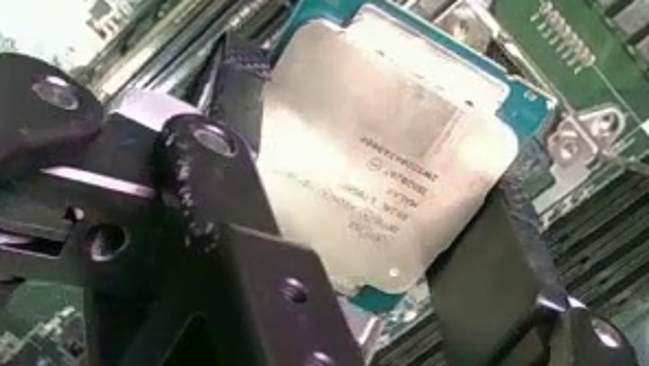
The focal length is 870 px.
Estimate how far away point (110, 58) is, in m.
0.230
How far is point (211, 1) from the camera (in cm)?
22.2
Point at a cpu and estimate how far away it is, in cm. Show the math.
Pixel: (382, 174)
Endpoints: (265, 83), (474, 212)
Span in pixels = √((474 − 265)² + (212 − 83)²) = 246 px
Physical span ≈ 4.3 cm
Depth = focal length × physical span / span in pixels = 870 × 4.3 / 246 = 15.2 cm
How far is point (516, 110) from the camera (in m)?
0.148
